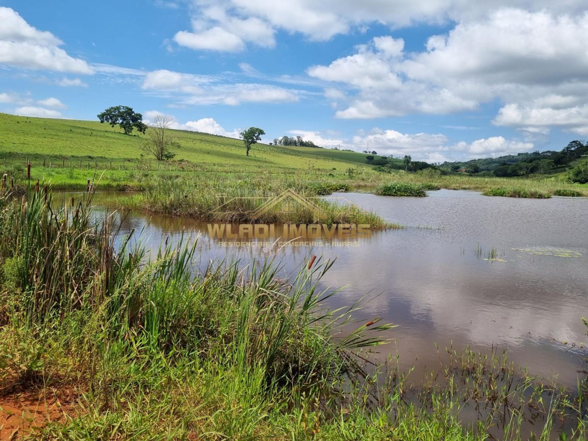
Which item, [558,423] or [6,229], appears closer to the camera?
[558,423]

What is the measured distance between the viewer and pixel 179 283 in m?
3.98

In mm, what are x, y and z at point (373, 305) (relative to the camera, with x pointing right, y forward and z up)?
(1187, 5887, -1276)

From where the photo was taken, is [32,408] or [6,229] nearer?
[32,408]

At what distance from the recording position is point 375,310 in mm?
5676

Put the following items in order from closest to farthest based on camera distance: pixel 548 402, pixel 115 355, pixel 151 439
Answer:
pixel 151 439, pixel 115 355, pixel 548 402

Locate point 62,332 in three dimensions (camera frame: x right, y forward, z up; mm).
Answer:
(-1873, 3174, -908)

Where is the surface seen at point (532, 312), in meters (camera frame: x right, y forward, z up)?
(3.56, 5.86, -1.37)

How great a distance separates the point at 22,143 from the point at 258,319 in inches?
2048

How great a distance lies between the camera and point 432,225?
48.4ft

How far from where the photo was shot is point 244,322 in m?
3.46

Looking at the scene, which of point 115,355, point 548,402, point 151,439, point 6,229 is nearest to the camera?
point 151,439

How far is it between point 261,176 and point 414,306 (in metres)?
12.4

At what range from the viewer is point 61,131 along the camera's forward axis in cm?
6122

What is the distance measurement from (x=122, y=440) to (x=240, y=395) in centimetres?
80

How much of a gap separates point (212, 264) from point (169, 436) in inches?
99.0

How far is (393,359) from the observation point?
422 centimetres

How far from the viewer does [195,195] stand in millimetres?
14625

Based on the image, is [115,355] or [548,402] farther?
[548,402]

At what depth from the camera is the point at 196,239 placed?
12.9 ft

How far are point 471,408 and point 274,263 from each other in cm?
534

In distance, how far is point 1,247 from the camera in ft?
13.7

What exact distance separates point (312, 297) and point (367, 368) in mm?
1612
